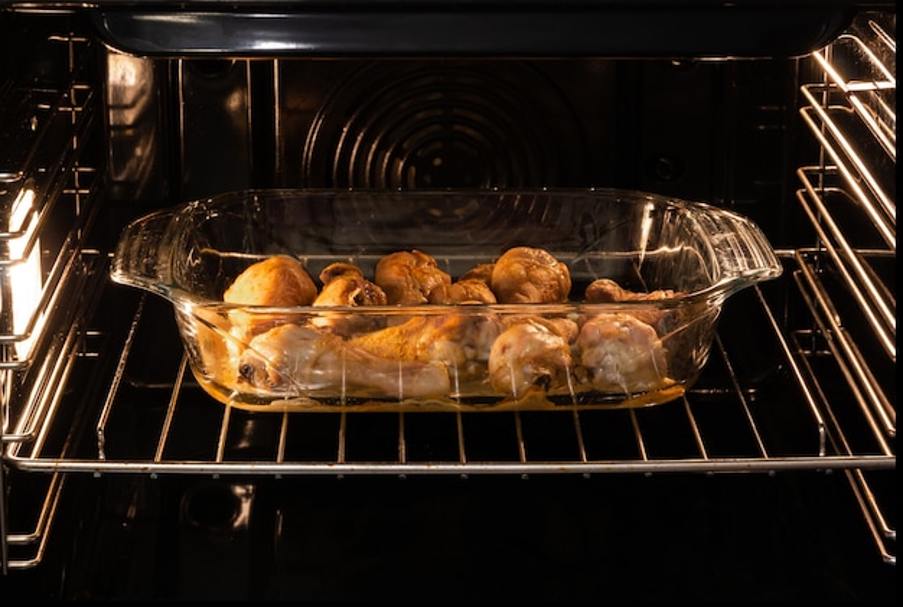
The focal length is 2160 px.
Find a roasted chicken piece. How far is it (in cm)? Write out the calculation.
Position in the image: (332, 366)
Opposite edges: (241, 355), (449, 382)
Size in the image = sqrt((449 - 241)**2 + (382 - 355)**2) = 210 px
Actual size ~ 11.3 cm
Depth = focal length * actual size / size in the image = 2160 * 11.3 / 210 = 116.2 cm
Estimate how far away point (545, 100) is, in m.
1.34
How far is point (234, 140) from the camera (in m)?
1.34
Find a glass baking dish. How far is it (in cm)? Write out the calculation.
Position in the image: (411, 328)
Opposite edges: (117, 281), (781, 270)
Size in the image = sqrt((781 - 117)**2 + (281 - 270)**2) = 664 px
Actual size ~ 37.8 cm
Depth = focal length * actual size / size in the image = 2160 * 37.8 / 664 = 123.0 cm
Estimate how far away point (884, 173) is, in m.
1.21
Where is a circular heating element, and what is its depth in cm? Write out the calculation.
Position in the image: (445, 127)
Opposite edges: (309, 133), (577, 124)
Size in the image = sqrt((577 - 309)**2 + (133 - 124)**2) = 268 px
Actual size ~ 16.7 cm
Depth = focal length * actual size / size in the image = 2160 * 16.7 / 268 = 134.6 cm
